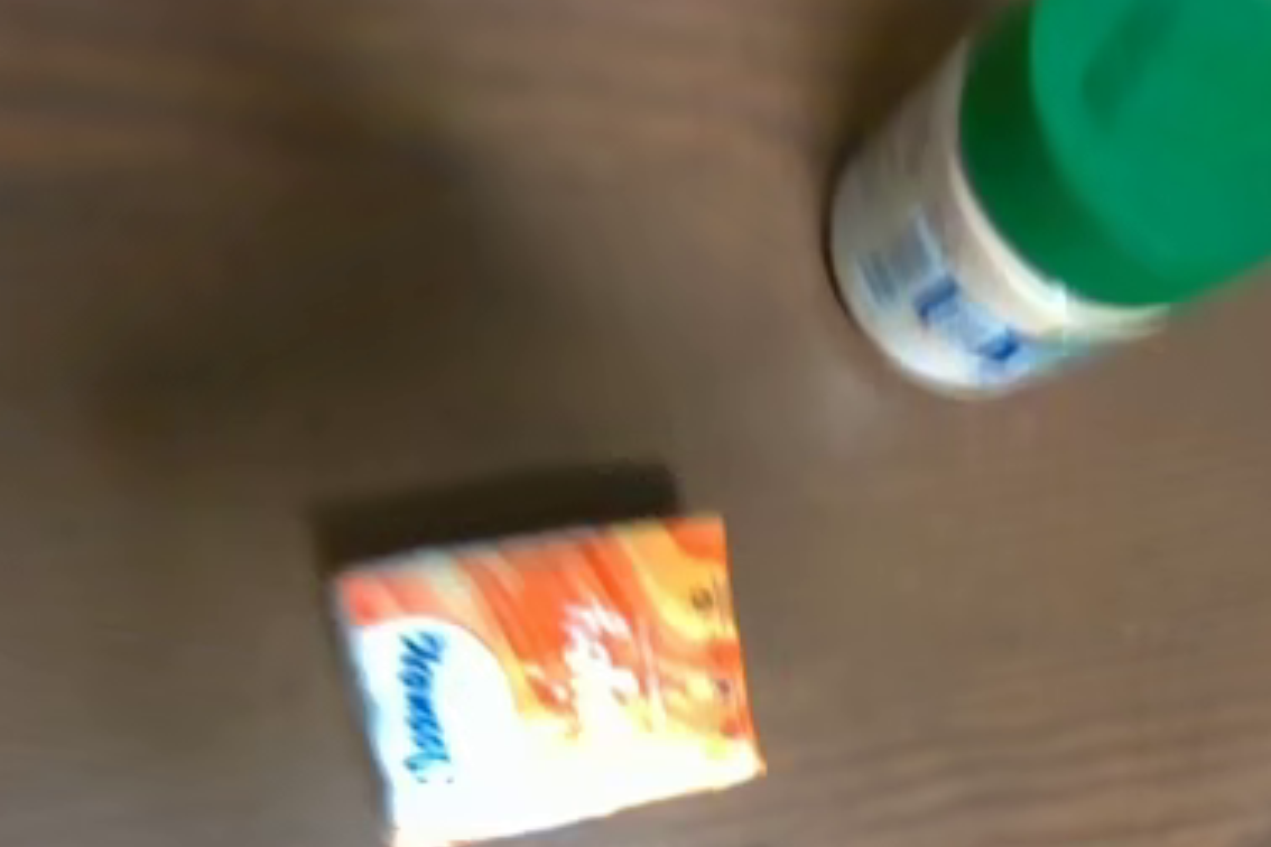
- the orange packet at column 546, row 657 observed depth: 20 cm
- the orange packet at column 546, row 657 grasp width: 7 cm
